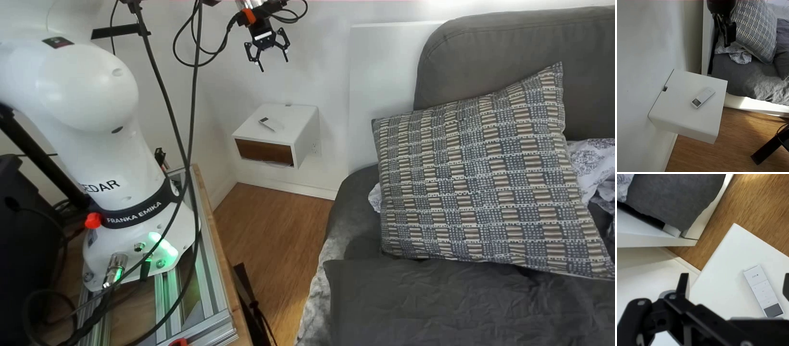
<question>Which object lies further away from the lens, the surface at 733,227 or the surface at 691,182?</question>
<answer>surface at 691,182</answer>
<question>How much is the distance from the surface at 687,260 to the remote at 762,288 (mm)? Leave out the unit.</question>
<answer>766</answer>
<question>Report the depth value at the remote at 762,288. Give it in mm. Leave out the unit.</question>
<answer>396</answer>
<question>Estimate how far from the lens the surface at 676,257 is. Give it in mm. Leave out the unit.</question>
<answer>1088</answer>
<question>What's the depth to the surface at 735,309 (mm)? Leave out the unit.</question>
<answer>427</answer>
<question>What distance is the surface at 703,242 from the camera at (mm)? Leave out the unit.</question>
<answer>1088</answer>
